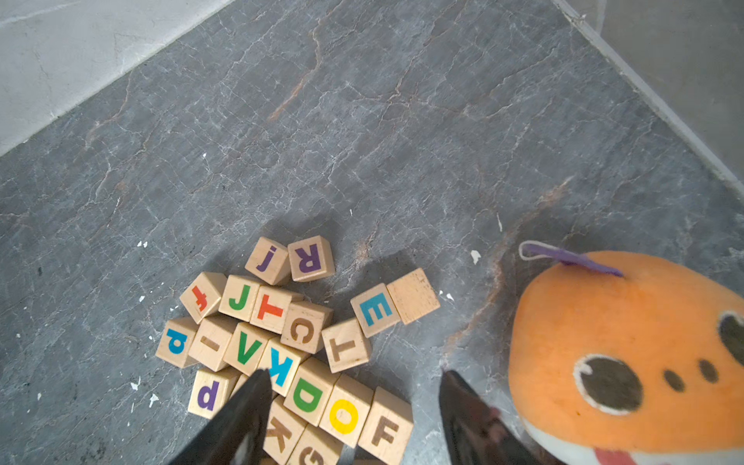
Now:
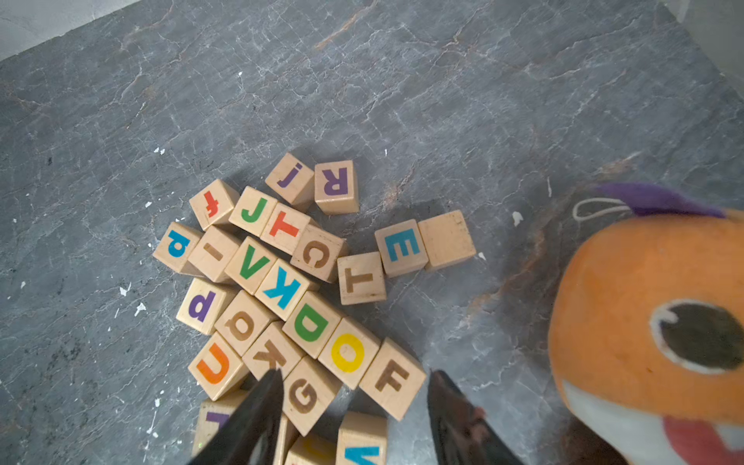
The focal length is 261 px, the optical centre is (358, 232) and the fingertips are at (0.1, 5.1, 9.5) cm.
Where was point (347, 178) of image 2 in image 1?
[318, 254]
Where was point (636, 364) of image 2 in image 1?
[569, 408]
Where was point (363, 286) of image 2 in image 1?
[348, 353]
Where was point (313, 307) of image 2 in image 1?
[307, 380]
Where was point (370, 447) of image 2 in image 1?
out of view
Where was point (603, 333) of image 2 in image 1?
[543, 383]
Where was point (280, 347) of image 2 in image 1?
[284, 421]
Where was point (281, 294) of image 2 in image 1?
[277, 372]
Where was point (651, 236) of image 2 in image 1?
[569, 294]
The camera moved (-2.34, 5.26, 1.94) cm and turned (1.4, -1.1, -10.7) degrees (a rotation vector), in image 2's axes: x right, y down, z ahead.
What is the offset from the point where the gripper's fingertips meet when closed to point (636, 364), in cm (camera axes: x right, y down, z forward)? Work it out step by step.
In image 1: (569, 408)
Lens distortion: small
With the camera's turn undone = (569, 408) rotated by (-1.4, 1.1, 10.7) degrees = (543, 458)
Shift in y = 458 - 364 = 94 px
Pixels from centre = 458 - 232 = 226 px
Depth = (focal length * move down - pixels from centre * move ahead) / shift = (261 * 5.26 - 226 * 1.94) / 94 = (1372.86 - 438.44) / 94 = 934.42 / 94 = 9.9 cm
Right of the camera ≈ 10.6 cm
Down from the camera ≈ 4.7 cm
Offset = (right, down, depth) - fingertips = (10.6, 4.7, 9.9) - (0.1, 5.1, 9.5) = (10.5, -0.4, 0.4) cm
Between the fingers? no
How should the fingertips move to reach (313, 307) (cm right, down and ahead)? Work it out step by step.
In image 1: (307, 380)
Lens distortion: small, but non-square pixels can throw off triangulation
Estimated depth ≈ 17.3 cm
Right of the camera ≈ -3.0 cm
Down from the camera ≈ 4.6 cm
Offset = (right, down, depth) - fingertips = (-3.0, 4.6, 17.3) - (0.1, 5.1, 9.5) = (-3.1, -0.5, 7.8) cm
Between the fingers? no
